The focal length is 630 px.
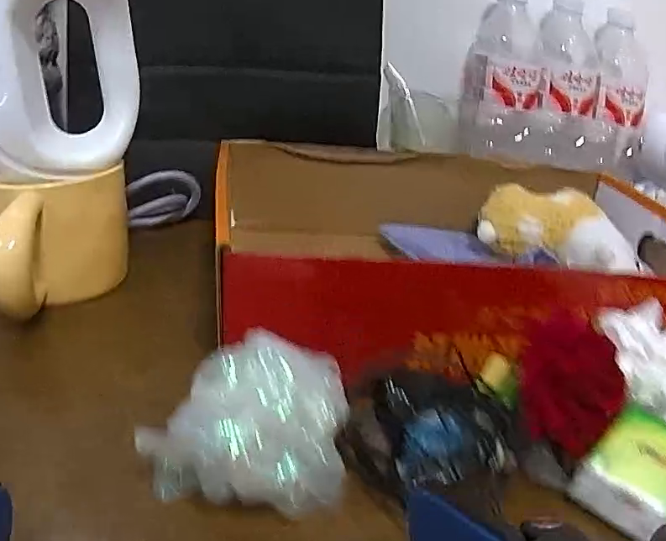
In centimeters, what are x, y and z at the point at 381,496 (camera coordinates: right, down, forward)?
(2.1, 8.6, 23.1)

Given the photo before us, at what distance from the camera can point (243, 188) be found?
47.6 cm

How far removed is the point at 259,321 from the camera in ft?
0.91

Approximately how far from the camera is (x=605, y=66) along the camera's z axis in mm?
566

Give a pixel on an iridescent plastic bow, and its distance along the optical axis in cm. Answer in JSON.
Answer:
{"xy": [249, 433], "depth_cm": 18.6}

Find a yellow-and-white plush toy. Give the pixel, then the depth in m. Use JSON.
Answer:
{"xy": [543, 223], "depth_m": 0.449}

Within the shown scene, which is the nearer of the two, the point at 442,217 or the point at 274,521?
the point at 274,521

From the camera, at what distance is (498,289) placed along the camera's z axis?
28.3cm

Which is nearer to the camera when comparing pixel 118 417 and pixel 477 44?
pixel 118 417

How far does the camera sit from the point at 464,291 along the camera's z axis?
0.28 meters

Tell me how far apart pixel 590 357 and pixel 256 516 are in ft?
0.50

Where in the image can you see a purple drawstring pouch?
[434,244]

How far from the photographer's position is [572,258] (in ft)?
1.39

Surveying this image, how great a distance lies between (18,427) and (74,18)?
34.8cm

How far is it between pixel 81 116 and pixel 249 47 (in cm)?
14.6

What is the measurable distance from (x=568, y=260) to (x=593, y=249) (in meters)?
0.02

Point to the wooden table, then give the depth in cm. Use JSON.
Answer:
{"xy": [65, 442], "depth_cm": 23.7}

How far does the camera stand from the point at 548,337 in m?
0.26

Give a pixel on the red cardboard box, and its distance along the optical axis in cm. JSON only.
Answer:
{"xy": [476, 307], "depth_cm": 28.6}

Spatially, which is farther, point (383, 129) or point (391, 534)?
point (383, 129)

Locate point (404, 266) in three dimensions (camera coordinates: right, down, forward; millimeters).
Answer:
(31, -2, 273)

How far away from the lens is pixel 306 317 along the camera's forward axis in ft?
0.92
